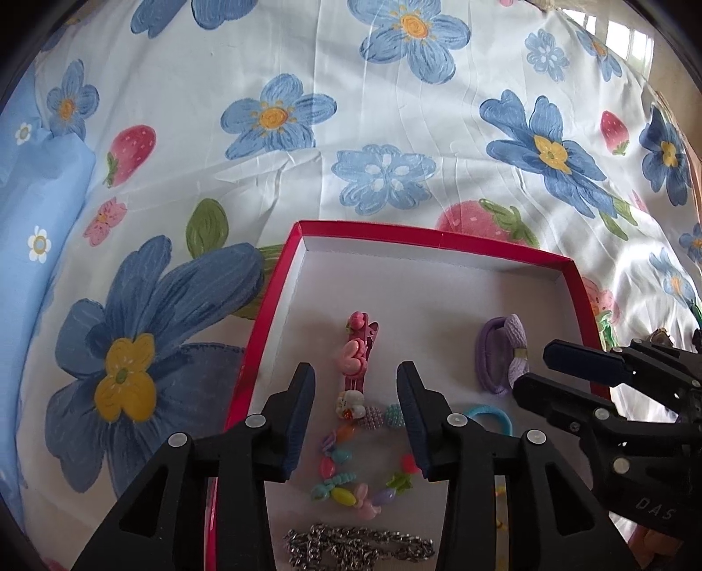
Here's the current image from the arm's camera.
the point at (238, 124)–the point at (337, 142) distance (millimetres) = 131
the point at (428, 196)–the point at (341, 328) distance (millimetres) = 172
the point at (358, 173)–the point at (435, 205) distance (millimetres) = 87
farther item, the point at (337, 142) vs the point at (341, 328) = point at (337, 142)
distance from camera to the point at (238, 124) (millimetres) = 261
farther item, the point at (358, 127) vs the point at (435, 205) = point at (358, 127)
